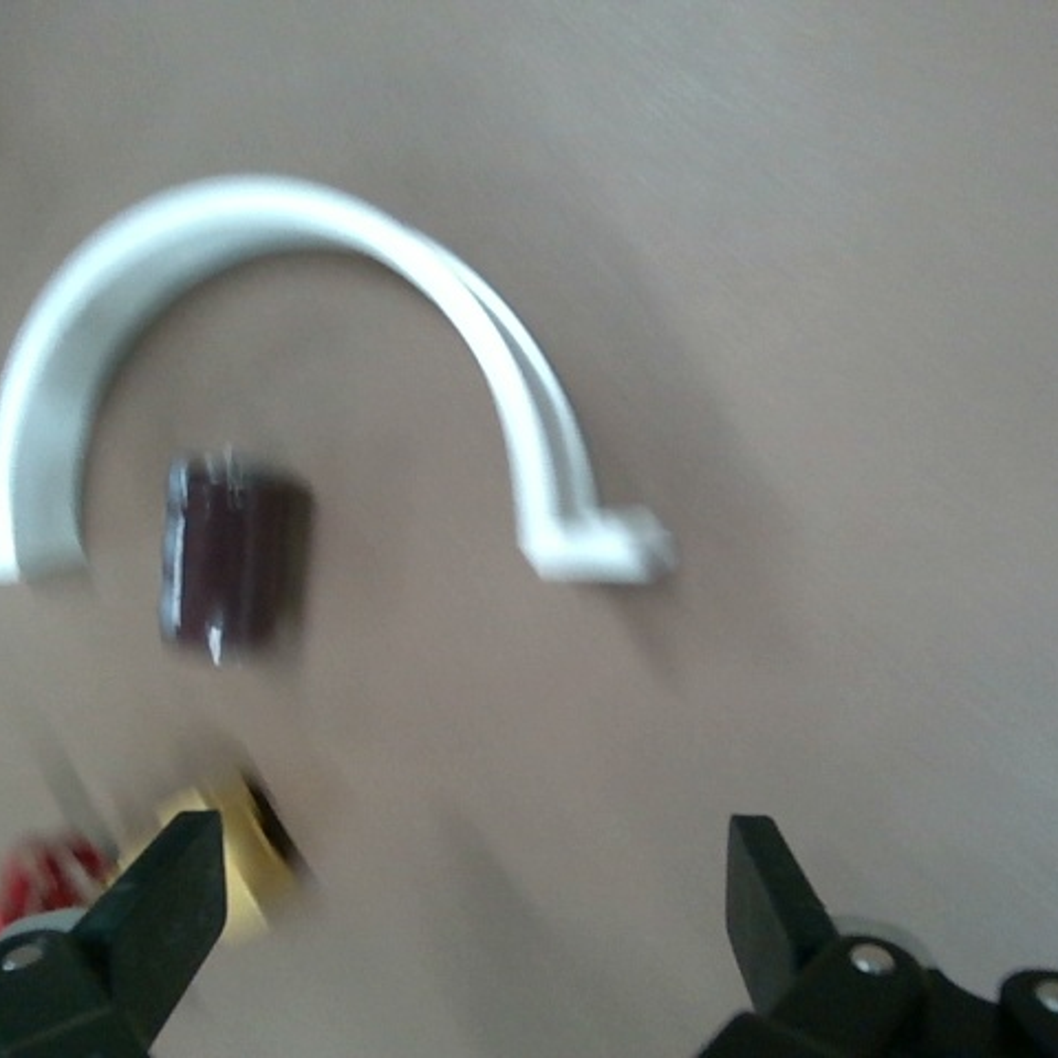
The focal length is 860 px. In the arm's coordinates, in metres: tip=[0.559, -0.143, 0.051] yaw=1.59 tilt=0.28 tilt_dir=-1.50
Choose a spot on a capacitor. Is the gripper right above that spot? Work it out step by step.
Capacitor: pixel (234, 549)
Spot straight below the gripper: (548, 760)
Offset right in the image ≈ -0.075 m
Offset up in the image ≈ 0.055 m
Image right, in the arm's axes = (cos(yaw), sin(yaw)) = (cos(1.59), sin(1.59)) = (-0.019, 1.000)
Image up, in the arm's axes = (-sin(yaw), cos(yaw)) = (-1.000, -0.019)
Move = offset right × image right + offset up × image up = -0.075 × (-0.019, 1.000) + 0.055 × (-1.000, -0.019) = (-0.054, -0.076) m
Goal = tip + move = (0.559, -0.143) + (-0.054, -0.076) = (0.505, -0.219) m
Length of the move = √((-0.054)² + (-0.076)²) = 0.093 m
Lined up (within 0.02 m)? 0.093 ≥ 0.02, so no
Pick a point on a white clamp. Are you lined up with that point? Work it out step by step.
White clamp: pixel (285, 212)
Spot straight below the gripper: (548, 760)
Offset right in the image ≈ -0.053 m
Offset up in the image ≈ 0.135 m
Image right, in the arm's axes = (cos(yaw), sin(yaw)) = (cos(1.59), sin(1.59)) = (-0.019, 1.000)
Image up, in the arm's axes = (-sin(yaw), cos(yaw)) = (-1.000, -0.019)
Move = offset right × image right + offset up × image up = -0.053 × (-0.019, 1.000) + 0.135 × (-1.000, -0.019) = (-0.134, -0.056) m
Goal = tip + move = (0.559, -0.143) + (-0.134, -0.056) = (0.425, -0.199) m
Length of the move = √((-0.134)² + (-0.056)²) = 0.145 m
Lined up (within 0.02 m)? 0.145 ≥ 0.02, so no
